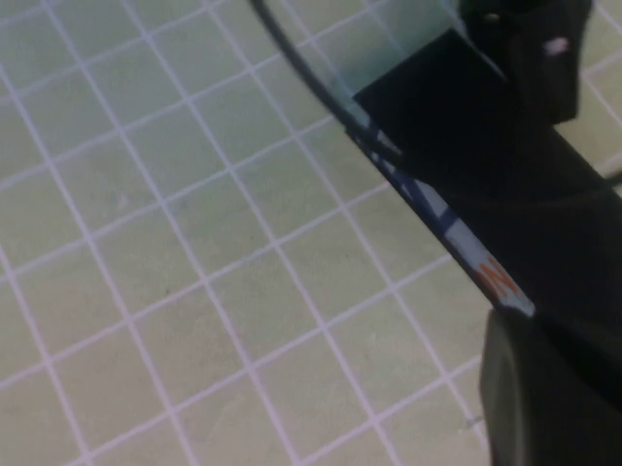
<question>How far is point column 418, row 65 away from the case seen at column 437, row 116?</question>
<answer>around 3.4 cm</answer>
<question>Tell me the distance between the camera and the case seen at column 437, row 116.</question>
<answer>around 31.6 cm</answer>
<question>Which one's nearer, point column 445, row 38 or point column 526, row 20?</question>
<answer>point column 526, row 20</answer>
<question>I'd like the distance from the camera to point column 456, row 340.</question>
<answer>around 29.0 cm</answer>
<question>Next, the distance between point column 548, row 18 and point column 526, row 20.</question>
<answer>around 1.1 cm</answer>
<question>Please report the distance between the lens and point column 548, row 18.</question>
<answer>around 24.8 cm</answer>
